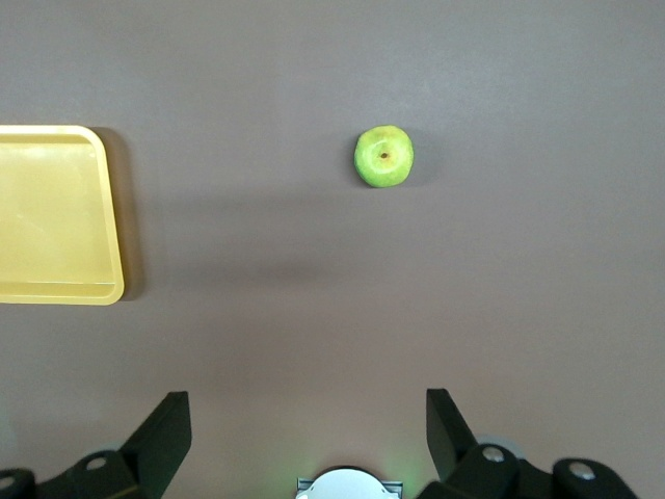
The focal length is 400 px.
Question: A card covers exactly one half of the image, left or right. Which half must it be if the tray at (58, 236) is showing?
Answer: Right

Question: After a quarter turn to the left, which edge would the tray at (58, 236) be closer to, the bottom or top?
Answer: Bottom

